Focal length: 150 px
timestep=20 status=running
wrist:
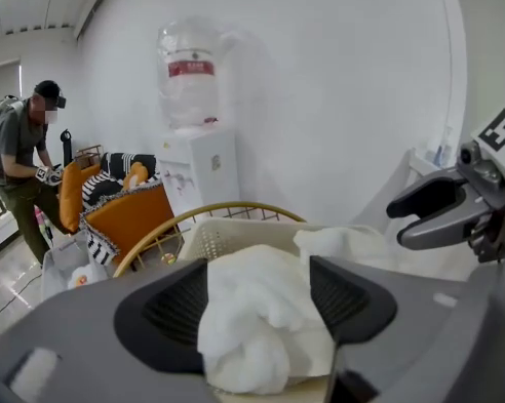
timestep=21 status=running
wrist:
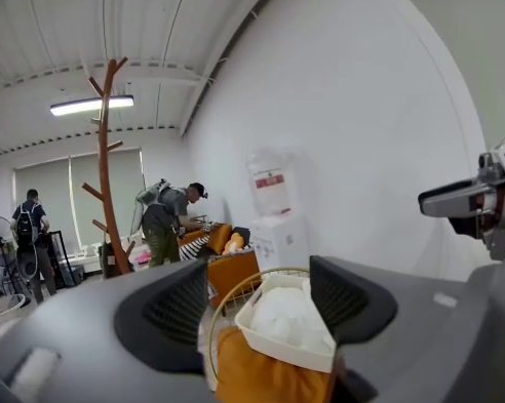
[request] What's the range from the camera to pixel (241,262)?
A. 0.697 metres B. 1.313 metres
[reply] B
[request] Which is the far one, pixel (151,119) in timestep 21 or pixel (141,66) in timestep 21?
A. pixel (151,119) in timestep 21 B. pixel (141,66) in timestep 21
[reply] A
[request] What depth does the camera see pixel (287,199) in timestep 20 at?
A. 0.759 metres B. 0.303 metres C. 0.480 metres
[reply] A
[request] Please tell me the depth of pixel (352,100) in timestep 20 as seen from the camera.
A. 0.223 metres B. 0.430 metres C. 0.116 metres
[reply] B
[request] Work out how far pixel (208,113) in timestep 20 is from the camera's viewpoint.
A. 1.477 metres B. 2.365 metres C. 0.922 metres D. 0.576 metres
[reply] D
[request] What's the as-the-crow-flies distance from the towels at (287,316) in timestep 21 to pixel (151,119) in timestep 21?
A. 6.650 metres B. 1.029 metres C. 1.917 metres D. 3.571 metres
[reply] D
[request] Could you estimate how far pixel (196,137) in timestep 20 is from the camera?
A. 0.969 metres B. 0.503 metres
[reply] B
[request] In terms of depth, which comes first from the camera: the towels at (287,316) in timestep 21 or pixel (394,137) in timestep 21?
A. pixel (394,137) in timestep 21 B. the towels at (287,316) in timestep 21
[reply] B
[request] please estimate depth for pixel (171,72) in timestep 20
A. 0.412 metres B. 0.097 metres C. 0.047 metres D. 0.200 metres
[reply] A
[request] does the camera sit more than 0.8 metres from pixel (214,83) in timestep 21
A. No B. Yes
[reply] B
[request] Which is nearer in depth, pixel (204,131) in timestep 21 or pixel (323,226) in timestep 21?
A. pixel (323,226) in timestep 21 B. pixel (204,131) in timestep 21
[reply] A
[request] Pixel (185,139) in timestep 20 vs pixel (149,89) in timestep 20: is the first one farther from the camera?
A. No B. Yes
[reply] A
